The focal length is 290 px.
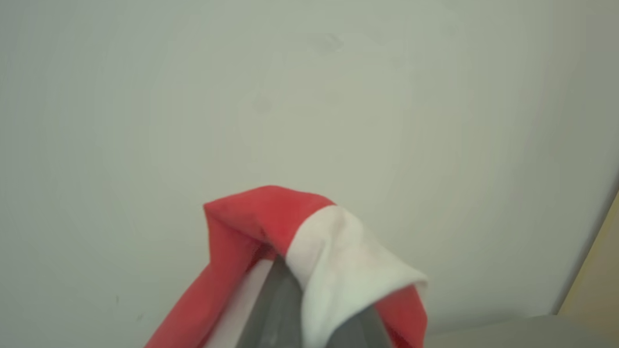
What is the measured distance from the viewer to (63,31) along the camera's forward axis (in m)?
0.35

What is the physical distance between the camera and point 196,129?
41.8cm

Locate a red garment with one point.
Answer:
[256,216]

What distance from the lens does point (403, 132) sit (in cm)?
49.1

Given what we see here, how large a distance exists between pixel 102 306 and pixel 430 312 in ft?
2.22

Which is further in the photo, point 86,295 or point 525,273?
point 525,273

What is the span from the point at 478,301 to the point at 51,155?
2.987ft

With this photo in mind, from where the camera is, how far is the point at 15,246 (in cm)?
39.7

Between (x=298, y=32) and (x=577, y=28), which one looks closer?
(x=298, y=32)

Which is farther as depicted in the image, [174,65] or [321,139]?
[321,139]

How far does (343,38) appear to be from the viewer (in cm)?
42.8

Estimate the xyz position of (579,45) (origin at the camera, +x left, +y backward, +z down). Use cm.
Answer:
(-50.8, -50.1, -24.7)

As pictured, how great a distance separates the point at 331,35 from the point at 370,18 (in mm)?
63

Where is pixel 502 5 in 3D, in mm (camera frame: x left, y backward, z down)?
(-314, -456, -276)

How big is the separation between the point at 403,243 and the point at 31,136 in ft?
2.03

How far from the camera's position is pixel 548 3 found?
0.47m

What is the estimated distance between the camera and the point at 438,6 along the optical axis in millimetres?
438

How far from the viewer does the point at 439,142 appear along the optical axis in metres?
0.51
